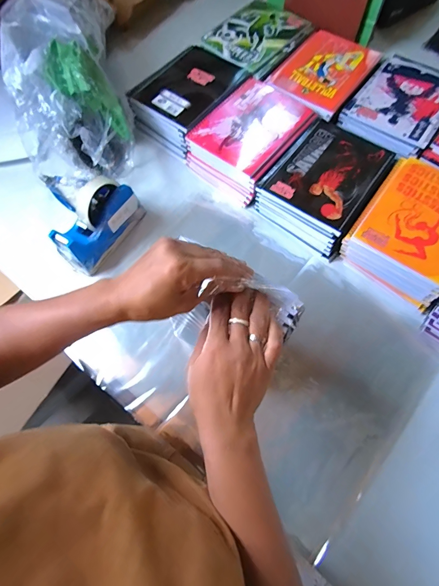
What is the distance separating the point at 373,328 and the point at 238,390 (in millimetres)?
321

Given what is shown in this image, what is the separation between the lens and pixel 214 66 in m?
0.666

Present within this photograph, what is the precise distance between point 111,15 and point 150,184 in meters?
0.467

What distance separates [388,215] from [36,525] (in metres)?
0.557

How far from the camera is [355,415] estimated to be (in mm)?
478

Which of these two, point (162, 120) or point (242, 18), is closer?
point (162, 120)

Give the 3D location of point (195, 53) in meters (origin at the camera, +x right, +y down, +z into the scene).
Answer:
(-0.050, -0.484, 0.669)

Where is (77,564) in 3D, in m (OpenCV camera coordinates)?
(-0.083, 0.160, 0.195)

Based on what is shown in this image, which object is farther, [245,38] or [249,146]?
[245,38]

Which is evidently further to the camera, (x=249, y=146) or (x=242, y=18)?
(x=242, y=18)

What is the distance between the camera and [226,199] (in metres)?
0.640

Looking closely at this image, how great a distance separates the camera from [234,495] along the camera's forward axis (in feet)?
0.919

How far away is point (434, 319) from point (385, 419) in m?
0.168

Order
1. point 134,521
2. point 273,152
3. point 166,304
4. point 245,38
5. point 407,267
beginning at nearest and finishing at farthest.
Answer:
point 134,521 → point 166,304 → point 407,267 → point 273,152 → point 245,38

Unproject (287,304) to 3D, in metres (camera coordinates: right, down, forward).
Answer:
(0.069, 0.012, 0.335)

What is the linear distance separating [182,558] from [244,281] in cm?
21.2

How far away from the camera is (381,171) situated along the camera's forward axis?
0.556m

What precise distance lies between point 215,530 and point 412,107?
2.374ft

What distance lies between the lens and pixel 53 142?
0.623 metres

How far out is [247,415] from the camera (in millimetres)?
304

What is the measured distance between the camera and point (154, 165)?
2.189 feet

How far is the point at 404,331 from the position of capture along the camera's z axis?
0.513 m

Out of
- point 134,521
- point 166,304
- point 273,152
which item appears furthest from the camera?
point 273,152
